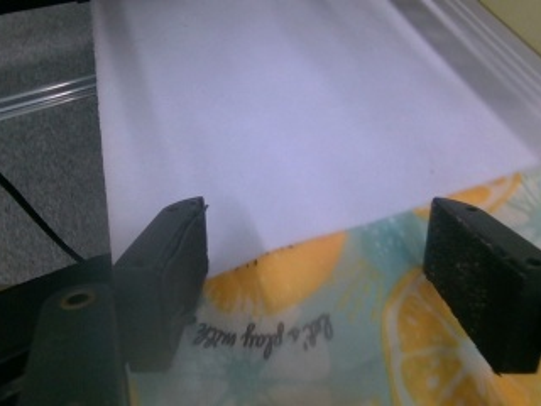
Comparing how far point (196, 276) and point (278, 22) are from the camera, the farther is point (278, 22).
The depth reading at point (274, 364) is 9.0 centimeters.
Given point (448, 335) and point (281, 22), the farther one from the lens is point (281, 22).
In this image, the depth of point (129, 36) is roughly 16.1 centimeters.
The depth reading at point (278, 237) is 11.2 centimeters.
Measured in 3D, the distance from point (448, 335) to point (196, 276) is 6.4 centimeters.
